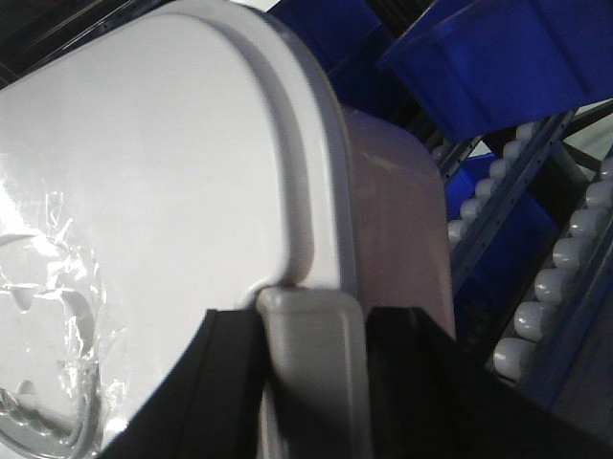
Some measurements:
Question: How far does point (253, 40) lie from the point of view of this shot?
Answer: 12.2cm.

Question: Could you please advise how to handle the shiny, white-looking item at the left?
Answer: Grip it gently but securely, as its surface looks smooth and glossy and might slip.

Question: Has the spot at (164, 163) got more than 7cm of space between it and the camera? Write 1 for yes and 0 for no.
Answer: 1

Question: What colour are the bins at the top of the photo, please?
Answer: Blue

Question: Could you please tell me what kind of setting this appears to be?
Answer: An industrial area with roller racks

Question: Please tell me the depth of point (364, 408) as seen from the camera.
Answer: 10.1cm.

